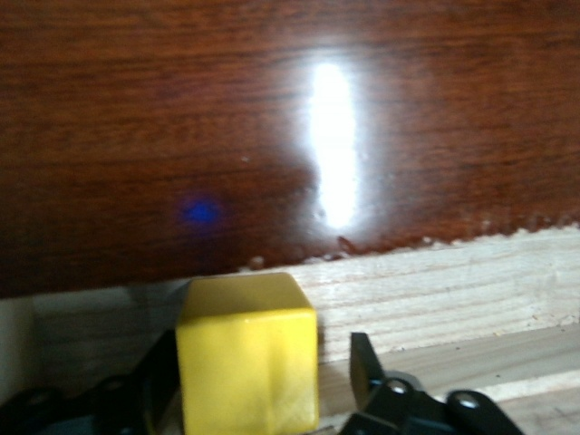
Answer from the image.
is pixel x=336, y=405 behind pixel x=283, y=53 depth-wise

Yes

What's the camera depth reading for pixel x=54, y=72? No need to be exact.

7cm

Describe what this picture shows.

A block sits between two gripper fingers, next to pale bare wood and below a shiny, polished wooden surface.

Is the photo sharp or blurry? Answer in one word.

Blurry

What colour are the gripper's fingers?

The gripper's fingers are black.

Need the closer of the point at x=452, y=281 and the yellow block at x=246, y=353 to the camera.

The yellow block

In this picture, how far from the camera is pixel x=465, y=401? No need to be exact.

10cm

